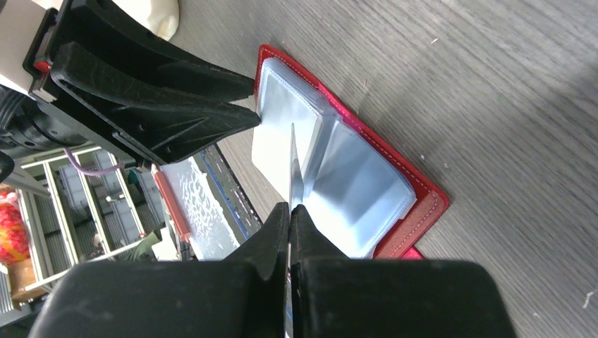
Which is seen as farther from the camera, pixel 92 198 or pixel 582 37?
pixel 92 198

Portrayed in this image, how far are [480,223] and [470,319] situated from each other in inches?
4.69

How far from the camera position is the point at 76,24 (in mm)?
176

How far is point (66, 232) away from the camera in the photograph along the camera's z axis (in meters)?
3.459

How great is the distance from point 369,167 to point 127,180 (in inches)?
170.20

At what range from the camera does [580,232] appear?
0.102 m

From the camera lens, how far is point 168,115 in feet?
0.664

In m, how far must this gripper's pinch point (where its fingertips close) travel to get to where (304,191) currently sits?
0.065

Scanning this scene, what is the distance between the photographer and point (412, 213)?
6.25 inches

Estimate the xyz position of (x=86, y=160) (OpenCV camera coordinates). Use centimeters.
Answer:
(-242.0, -14.6, 350.0)

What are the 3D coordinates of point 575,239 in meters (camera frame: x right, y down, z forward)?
(0.097, 0.023, 0.104)

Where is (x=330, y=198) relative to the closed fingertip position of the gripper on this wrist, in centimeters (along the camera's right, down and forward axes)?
(2.6, -0.1, 5.4)

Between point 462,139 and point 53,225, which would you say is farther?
point 53,225

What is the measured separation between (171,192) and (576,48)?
863 millimetres

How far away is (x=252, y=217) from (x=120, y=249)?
12.454 ft

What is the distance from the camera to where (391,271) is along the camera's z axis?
3.3 cm

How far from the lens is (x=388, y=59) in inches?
5.60

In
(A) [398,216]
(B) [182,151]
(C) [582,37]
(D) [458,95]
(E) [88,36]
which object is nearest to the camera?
(C) [582,37]

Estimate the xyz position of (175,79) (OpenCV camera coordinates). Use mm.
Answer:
(-86, -67, 218)

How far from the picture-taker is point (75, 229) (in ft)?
11.615

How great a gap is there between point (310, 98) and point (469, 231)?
110 millimetres

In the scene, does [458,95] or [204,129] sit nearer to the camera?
[458,95]

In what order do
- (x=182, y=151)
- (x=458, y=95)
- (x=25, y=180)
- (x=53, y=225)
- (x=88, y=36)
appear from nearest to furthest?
1. (x=458, y=95)
2. (x=88, y=36)
3. (x=182, y=151)
4. (x=25, y=180)
5. (x=53, y=225)

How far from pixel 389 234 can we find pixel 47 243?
437.5 cm

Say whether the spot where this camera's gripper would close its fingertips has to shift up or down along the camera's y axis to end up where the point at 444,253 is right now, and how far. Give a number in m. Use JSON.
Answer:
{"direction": "down", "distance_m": 0.023}

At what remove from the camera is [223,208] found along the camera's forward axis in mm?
452

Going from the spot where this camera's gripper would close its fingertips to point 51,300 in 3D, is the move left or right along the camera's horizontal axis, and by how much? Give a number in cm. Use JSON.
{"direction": "left", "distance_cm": 2.3}
